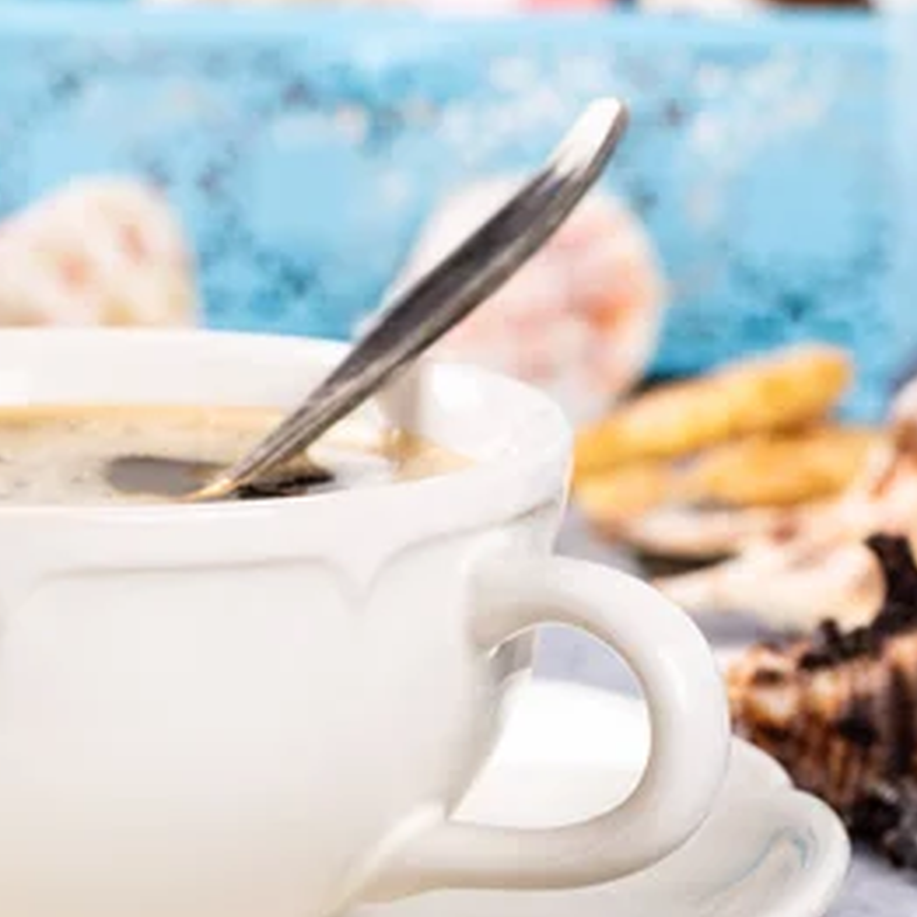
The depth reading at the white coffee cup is 43 cm.
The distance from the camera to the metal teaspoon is 46 cm.
